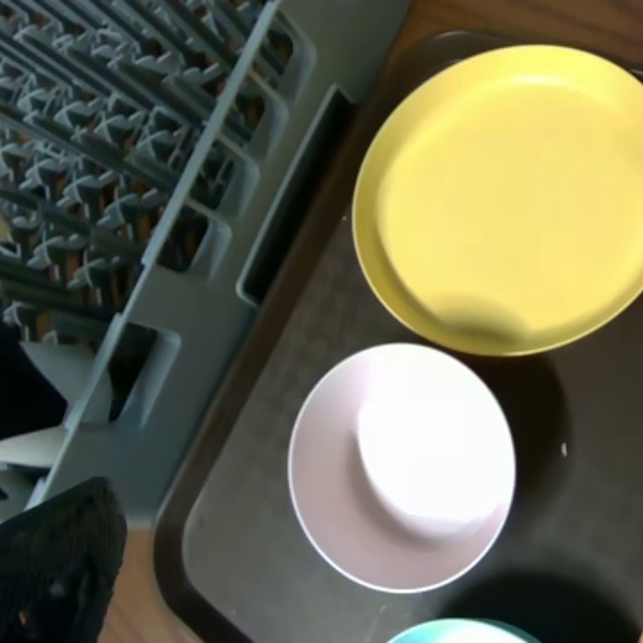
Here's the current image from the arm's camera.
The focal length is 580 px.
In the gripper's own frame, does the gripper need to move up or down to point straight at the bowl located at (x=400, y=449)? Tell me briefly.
Shift down.

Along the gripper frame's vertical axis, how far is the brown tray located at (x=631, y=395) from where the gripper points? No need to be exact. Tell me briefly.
It's 9 cm down.

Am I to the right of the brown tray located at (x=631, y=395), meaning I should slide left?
No.

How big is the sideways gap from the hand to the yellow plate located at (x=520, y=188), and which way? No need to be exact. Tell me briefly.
I'd say 7 cm right.

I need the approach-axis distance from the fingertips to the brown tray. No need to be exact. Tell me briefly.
18 cm forward.

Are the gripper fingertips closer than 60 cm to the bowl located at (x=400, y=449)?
Yes.

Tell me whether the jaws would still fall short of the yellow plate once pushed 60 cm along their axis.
No.

